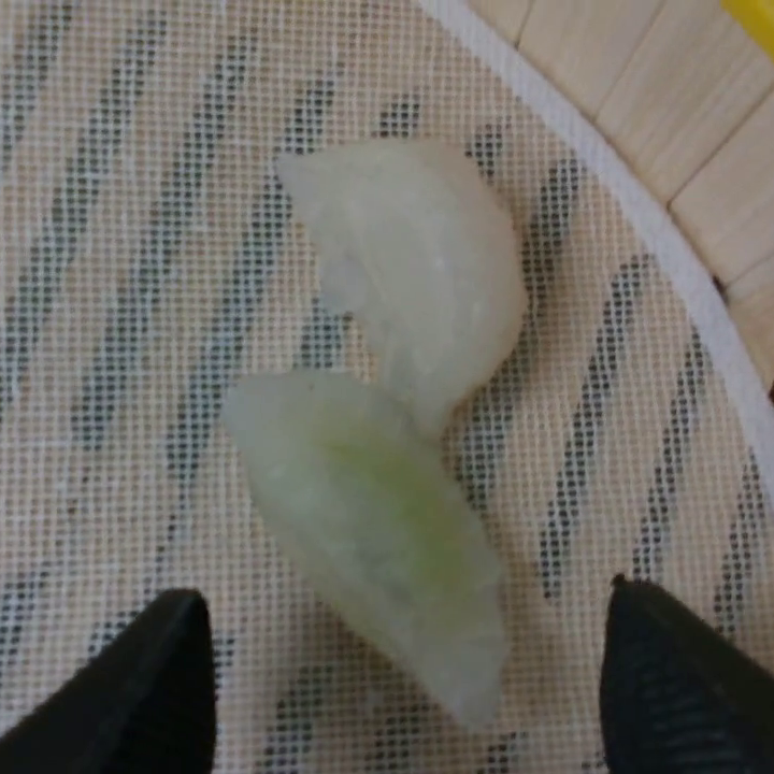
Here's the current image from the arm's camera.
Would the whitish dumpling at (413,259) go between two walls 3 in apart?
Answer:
yes
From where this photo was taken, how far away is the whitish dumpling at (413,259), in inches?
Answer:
Around 5.6 in.
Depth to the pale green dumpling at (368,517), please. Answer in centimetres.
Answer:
About 13.5 cm.
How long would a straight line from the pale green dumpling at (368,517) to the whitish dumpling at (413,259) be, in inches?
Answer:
Approximately 1.5 in.
